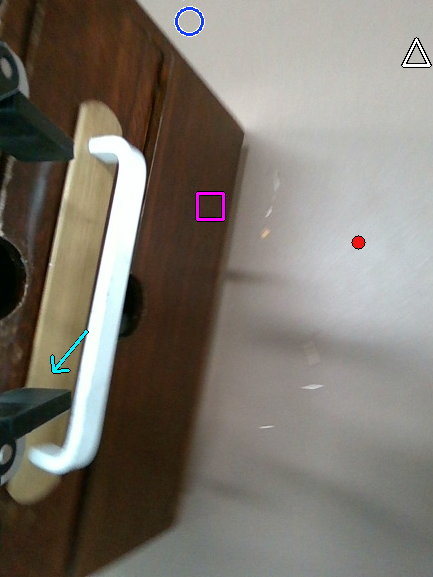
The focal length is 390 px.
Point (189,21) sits 397mm from the camera.
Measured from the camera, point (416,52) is 281mm away.
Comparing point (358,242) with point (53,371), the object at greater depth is point (358,242).
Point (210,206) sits 302mm from the camera.
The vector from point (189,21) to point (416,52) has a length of 229mm.
